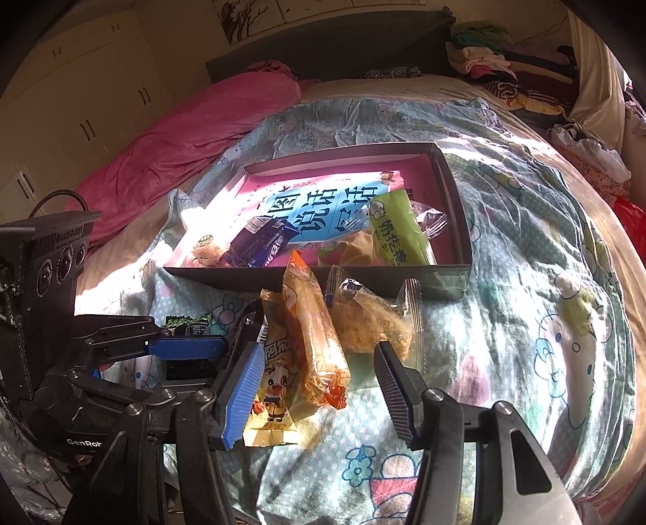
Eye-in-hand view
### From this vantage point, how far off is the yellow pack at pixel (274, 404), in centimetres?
13.8 centimetres

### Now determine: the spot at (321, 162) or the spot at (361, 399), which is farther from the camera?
the spot at (321, 162)

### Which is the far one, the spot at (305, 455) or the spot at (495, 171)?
the spot at (495, 171)

